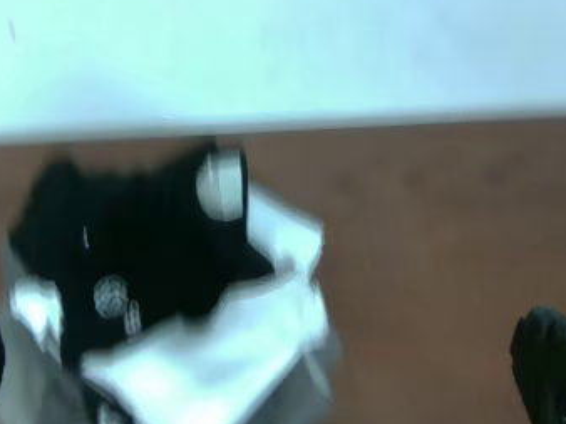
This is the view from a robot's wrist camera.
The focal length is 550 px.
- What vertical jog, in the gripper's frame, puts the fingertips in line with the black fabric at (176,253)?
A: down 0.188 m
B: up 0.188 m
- A
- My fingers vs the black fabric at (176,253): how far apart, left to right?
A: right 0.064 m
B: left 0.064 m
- B
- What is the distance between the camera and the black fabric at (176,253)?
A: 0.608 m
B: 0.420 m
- B
